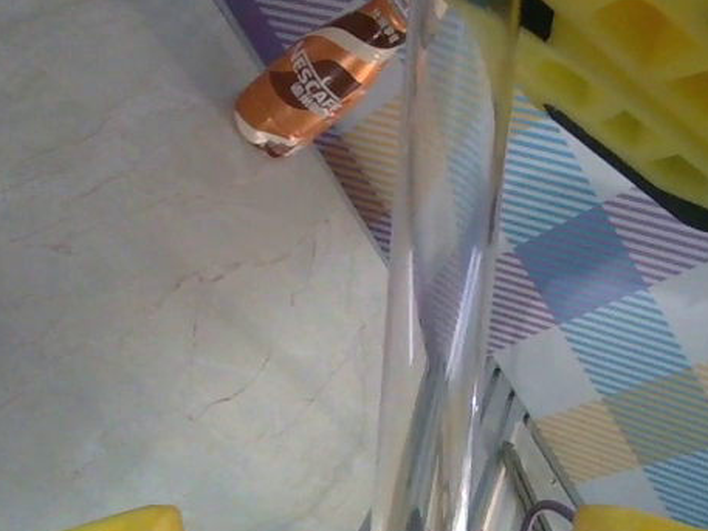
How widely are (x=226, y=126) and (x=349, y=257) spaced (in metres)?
0.14

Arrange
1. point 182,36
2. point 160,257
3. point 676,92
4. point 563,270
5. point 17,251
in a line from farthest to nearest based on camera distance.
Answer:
point 563,270, point 182,36, point 160,257, point 17,251, point 676,92

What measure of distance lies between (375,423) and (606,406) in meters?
0.29

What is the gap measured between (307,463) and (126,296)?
0.458 ft

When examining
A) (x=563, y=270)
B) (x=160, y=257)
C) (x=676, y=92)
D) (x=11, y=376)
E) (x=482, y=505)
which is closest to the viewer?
(x=676, y=92)

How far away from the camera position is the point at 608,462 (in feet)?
1.99

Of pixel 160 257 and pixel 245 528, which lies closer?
pixel 245 528

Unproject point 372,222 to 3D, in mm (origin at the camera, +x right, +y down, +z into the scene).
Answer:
(19, -43, 612)

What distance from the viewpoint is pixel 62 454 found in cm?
24.7

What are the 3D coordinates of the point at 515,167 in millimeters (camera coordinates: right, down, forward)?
(143, -86, 542)

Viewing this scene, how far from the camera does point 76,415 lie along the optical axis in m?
0.26

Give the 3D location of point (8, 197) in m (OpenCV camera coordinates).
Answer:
(-0.157, -0.031, 0.282)

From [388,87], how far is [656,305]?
0.31 meters

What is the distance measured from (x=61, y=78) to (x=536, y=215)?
389 millimetres

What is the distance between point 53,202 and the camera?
0.983 ft

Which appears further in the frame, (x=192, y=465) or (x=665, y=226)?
(x=665, y=226)

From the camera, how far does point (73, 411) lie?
25.9 cm

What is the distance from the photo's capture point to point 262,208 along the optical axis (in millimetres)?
427

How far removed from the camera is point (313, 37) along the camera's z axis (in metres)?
0.41

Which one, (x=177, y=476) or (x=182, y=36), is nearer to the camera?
(x=177, y=476)

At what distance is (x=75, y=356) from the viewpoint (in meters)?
0.27

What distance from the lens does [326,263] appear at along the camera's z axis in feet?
1.50

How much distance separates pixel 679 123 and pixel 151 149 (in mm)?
333
